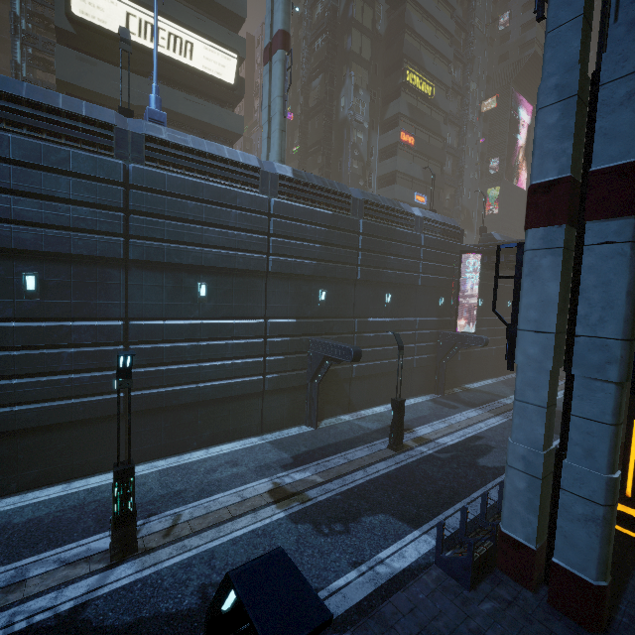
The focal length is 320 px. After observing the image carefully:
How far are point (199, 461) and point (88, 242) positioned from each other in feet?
31.6

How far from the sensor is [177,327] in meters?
13.4

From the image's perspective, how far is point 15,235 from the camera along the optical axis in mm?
10266

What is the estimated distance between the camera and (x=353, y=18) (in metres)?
31.0

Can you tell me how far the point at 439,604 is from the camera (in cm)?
759

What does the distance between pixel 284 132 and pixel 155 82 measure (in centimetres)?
712

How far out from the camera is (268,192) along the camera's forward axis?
15.8 m

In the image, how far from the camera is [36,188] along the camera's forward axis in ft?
34.3

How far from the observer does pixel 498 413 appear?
2100 centimetres

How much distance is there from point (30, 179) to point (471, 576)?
17394 millimetres

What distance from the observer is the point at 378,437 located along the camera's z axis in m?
16.7

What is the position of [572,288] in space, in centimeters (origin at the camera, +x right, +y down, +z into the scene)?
(613, -70, 762)

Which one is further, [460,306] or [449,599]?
[460,306]

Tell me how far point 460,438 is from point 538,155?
1408cm

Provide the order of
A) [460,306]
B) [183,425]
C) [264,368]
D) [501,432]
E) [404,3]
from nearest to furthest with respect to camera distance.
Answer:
[183,425] < [264,368] < [501,432] < [460,306] < [404,3]

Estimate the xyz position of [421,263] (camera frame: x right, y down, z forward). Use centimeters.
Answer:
(742, -387, 2272)

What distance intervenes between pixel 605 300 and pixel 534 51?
62381 mm

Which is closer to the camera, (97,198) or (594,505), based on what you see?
(594,505)

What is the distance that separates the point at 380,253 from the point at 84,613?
1949 centimetres

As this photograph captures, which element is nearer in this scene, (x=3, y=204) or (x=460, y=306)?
(x=3, y=204)

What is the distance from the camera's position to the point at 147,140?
1273 cm

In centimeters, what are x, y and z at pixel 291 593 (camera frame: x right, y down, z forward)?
(-14, 147, 168)

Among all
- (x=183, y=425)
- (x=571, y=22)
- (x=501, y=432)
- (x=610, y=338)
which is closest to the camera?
(x=610, y=338)
